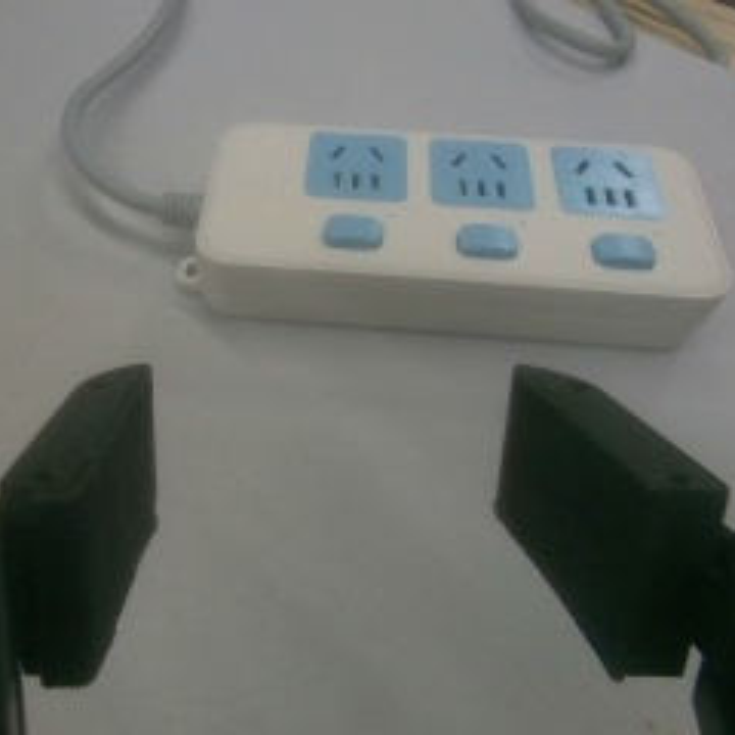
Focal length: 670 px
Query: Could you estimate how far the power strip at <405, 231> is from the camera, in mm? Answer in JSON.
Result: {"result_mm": 212}
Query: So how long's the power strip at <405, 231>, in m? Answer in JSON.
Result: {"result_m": 0.163}
